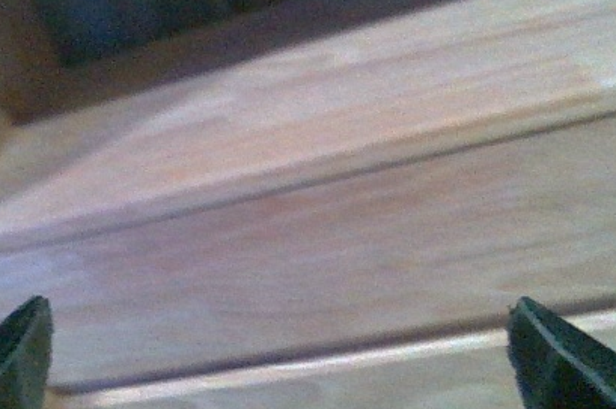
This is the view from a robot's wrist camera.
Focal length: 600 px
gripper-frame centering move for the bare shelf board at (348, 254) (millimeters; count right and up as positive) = (66, -152)
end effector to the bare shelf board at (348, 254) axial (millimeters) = 223
